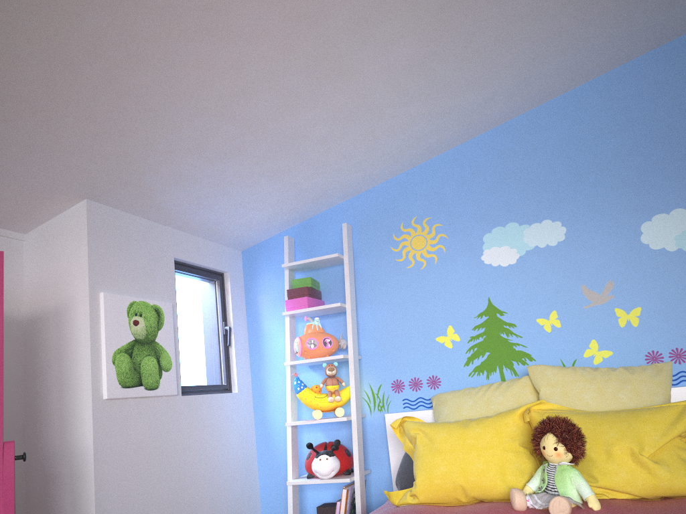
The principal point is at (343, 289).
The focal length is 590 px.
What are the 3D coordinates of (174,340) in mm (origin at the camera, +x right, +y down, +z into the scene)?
(-817, 249, 2876)

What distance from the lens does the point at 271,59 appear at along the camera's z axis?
6.68ft

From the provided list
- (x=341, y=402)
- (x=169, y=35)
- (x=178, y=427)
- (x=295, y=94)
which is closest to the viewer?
(x=169, y=35)

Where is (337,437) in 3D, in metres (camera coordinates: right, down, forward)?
(-0.03, 0.80, 3.21)

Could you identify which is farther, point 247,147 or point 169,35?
point 247,147

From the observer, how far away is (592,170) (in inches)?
113

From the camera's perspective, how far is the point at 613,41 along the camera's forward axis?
2656 millimetres

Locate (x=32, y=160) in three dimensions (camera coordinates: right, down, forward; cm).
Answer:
(-112, -46, 214)

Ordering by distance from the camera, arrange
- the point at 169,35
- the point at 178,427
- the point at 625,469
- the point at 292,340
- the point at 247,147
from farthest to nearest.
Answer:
1. the point at 292,340
2. the point at 178,427
3. the point at 247,147
4. the point at 625,469
5. the point at 169,35

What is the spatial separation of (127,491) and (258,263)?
153cm

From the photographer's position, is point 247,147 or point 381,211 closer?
point 247,147

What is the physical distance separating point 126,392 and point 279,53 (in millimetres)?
1501

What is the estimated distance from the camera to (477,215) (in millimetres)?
3072

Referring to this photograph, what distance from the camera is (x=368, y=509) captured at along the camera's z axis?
3.10 meters

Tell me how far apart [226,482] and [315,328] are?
36.2 inches

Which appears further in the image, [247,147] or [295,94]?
[247,147]

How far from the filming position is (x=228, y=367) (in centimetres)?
334

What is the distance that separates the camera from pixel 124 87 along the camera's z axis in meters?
1.93

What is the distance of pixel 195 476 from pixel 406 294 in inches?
55.1

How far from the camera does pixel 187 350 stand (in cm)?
306

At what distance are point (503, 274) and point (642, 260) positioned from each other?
2.06 feet

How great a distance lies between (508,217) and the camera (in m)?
3.01

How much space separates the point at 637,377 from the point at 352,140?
1.61 m
